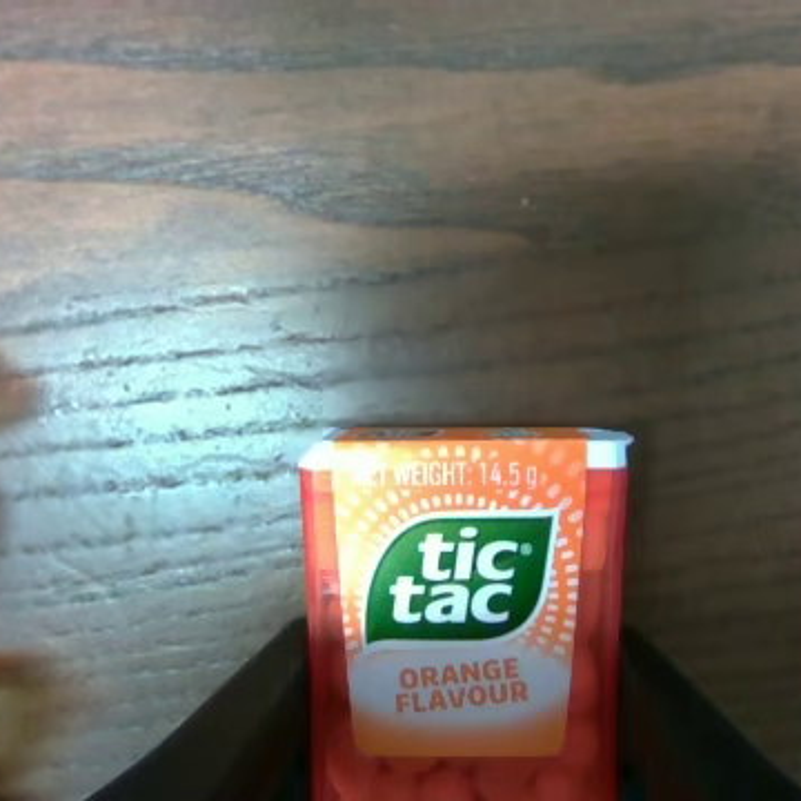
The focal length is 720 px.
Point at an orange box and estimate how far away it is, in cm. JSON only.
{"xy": [461, 515], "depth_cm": 7.9}
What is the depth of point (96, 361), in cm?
9.6
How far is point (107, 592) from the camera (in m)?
0.097
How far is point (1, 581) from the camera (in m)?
0.097
